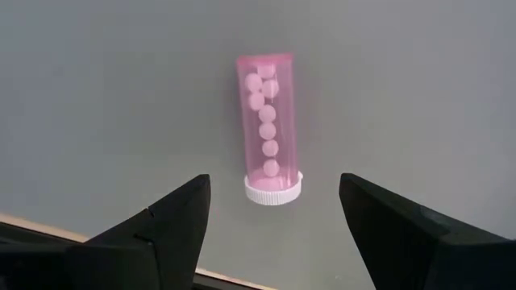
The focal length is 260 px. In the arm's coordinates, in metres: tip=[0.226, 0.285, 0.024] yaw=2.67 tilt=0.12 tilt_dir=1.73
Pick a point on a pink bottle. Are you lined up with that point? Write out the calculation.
Pink bottle: pixel (275, 176)
Going straight down, the gripper lands at: (277, 170)
Error right in the picture ≈ -0.001 m
Error up in the picture ≈ -0.003 m
Picture right, in the arm's axes = (cos(yaw), sin(yaw)) = (cos(2.67), sin(2.67)) = (-0.891, 0.454)
Picture up, in the arm's axes = (-sin(yaw), cos(yaw)) = (-0.454, -0.891)
Move = error right · picture right + error up · picture up = -0.001 · (-0.891, 0.454) + (-0.003) · (-0.454, -0.891) = (0.002, 0.002) m
Goal = tip + move = (0.226, 0.285) + (0.002, 0.002) = (0.228, 0.287) m
Distance to move = √(0.002² + 0.002²) = 0.003 m
Lined up (within 0.02 m)? 0.003 < 0.02, so yes
